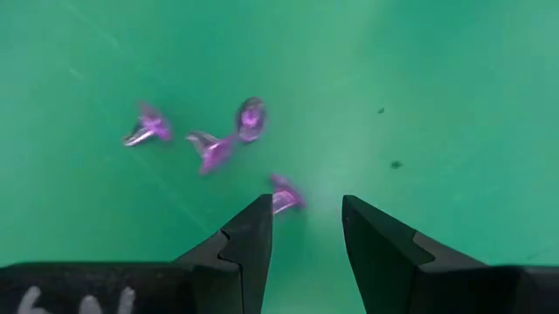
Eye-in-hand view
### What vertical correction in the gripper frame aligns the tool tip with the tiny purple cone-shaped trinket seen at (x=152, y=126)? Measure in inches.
It's 0.8 inches up in the gripper's frame.

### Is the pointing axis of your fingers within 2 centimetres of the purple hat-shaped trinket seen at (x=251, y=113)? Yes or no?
No

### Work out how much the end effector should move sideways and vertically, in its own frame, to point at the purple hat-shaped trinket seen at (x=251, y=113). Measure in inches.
Move 1.0 inches to the left and 1.0 inches up.

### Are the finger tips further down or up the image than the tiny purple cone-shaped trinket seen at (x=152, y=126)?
In the image, the finger tips appear further down.

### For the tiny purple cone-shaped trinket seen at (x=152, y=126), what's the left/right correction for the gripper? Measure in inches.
About 3.0 inches to the left.

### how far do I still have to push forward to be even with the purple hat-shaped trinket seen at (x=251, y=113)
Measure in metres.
About 0.054 metres along the axis.

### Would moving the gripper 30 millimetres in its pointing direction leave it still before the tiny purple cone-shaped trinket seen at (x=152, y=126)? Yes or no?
Yes

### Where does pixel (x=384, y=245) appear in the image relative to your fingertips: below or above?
Pixel (x=384, y=245) appears below the fingertips in the image.

